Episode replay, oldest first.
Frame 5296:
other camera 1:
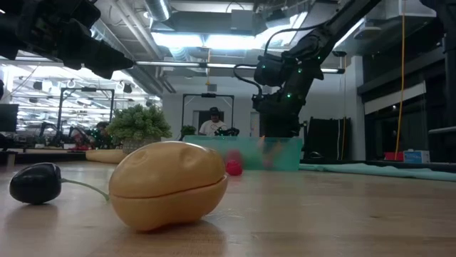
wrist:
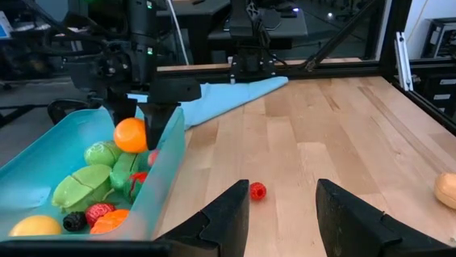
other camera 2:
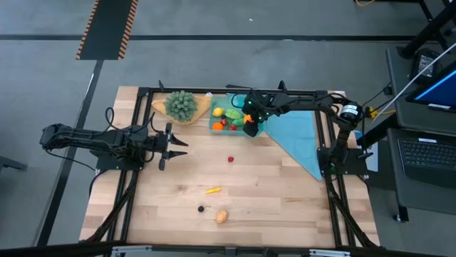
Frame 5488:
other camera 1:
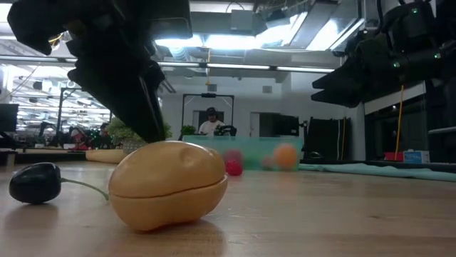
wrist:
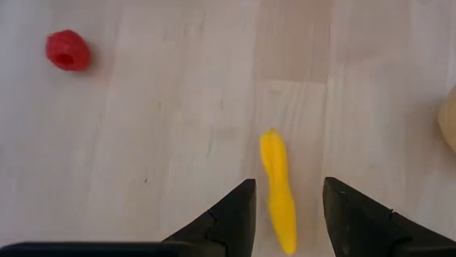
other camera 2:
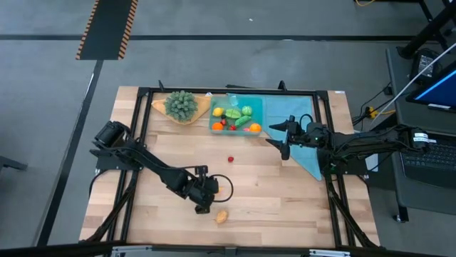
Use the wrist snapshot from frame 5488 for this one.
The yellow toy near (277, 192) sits four centimetres from the gripper's fingertips.
